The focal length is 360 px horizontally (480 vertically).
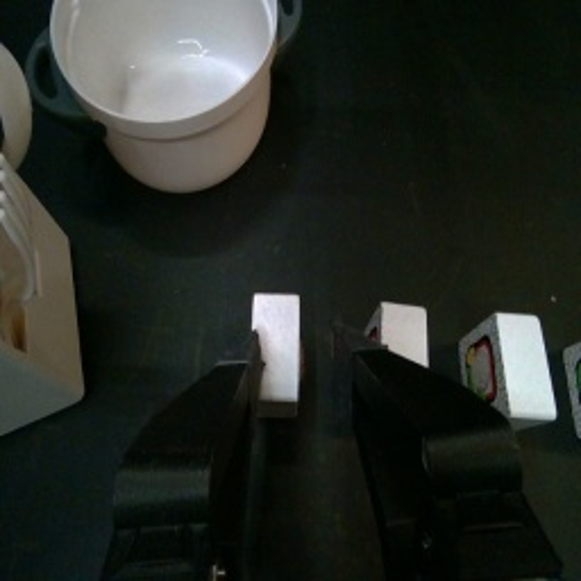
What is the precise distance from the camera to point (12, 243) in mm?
98

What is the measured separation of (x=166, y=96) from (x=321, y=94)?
9.6 centimetres

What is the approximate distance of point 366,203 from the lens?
0.677 feet

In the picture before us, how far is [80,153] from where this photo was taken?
205mm

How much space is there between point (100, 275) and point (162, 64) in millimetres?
108

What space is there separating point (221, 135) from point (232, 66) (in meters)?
0.071

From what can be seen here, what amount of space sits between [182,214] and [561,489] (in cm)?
21.9

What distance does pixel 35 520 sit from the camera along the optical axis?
15.4 centimetres

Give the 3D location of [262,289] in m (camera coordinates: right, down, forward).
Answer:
(-0.016, -0.002, 0.188)

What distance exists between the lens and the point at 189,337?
18.0cm

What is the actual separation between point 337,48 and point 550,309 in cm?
17.8

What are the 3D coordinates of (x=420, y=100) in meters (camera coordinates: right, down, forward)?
(0.084, -0.094, 0.229)

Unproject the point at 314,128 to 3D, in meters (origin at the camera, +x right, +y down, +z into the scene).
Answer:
(0.014, -0.076, 0.219)

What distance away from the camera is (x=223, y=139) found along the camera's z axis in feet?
0.575

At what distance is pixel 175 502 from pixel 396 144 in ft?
0.657

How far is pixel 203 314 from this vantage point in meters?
0.183

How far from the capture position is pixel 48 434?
0.537 feet

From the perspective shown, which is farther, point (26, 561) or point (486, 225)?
point (486, 225)

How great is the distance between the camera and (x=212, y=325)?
182 mm

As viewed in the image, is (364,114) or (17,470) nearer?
(17,470)
